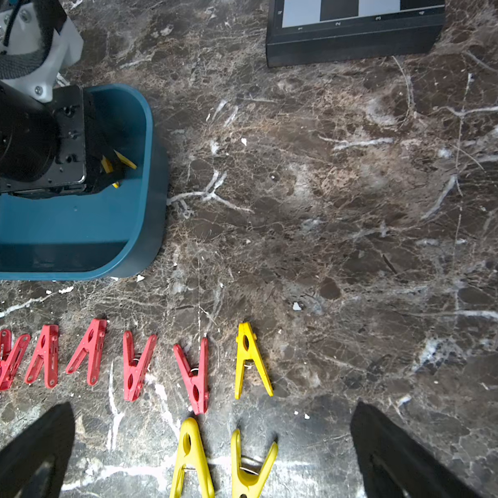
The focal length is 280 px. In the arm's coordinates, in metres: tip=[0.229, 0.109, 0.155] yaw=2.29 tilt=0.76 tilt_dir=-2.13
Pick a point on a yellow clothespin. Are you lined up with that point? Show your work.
Yellow clothespin: at (246, 338)
Going straight down, the gripper lands at: (256, 369)
Offset right in the picture ~ -0.009 m
Offset up in the picture ~ 0.022 m
Picture right, in the arm's axes = (cos(yaw), sin(yaw)) = (cos(2.29), sin(2.29)) = (-0.659, 0.752)
Picture up, in the arm's axes = (-sin(yaw), cos(yaw)) = (-0.752, -0.659)
Move = offset right * picture right + offset up * picture up = -0.009 * (-0.659, 0.752) + 0.022 * (-0.752, -0.659) = (-0.011, -0.021) m
New position = tip + move = (0.229, 0.109) + (-0.011, -0.021) = (0.218, 0.088) m
Distance to move = sqrt((-0.011)**2 + (-0.021)**2) = 0.024 m
Lined up (within 0.02 m)? 0.024 >= 0.02, so no
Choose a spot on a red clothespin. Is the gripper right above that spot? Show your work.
Red clothespin: at (194, 381)
Going straight down, the gripper lands at: (256, 369)
Offset right in the picture ~ -0.052 m
Offset up in the picture ~ -0.011 m
Picture right, in the arm's axes = (cos(yaw), sin(yaw)) = (cos(2.29), sin(2.29)) = (-0.659, 0.752)
Picture up, in the arm's axes = (-sin(yaw), cos(yaw)) = (-0.752, -0.659)
Move = offset right * picture right + offset up * picture up = -0.052 * (-0.659, 0.752) + (-0.011) * (-0.752, -0.659) = (0.043, -0.032) m
New position = tip + move = (0.229, 0.109) + (0.043, -0.032) = (0.272, 0.077) m
Distance to move = sqrt(0.043**2 + (-0.032)**2) = 0.054 m
Lined up (within 0.02 m)? 0.054 >= 0.02, so no
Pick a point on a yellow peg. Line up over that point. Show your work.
Yellow peg: at (249, 481)
Going straight down, the gripper lands at: (256, 369)
Offset right in the picture ~ -0.008 m
Offset up in the picture ~ -0.074 m
Picture right, in the arm's axes = (cos(yaw), sin(yaw)) = (cos(2.29), sin(2.29)) = (-0.659, 0.752)
Picture up, in the arm's axes = (-sin(yaw), cos(yaw)) = (-0.752, -0.659)
Move = offset right * picture right + offset up * picture up = -0.008 * (-0.659, 0.752) + (-0.074) * (-0.752, -0.659) = (0.061, 0.043) m
New position = tip + move = (0.229, 0.109) + (0.061, 0.043) = (0.290, 0.152) m
Distance to move = sqrt(0.061**2 + 0.043**2) = 0.075 m
Lined up already (within 0.02 m)? 0.075 >= 0.02, so no
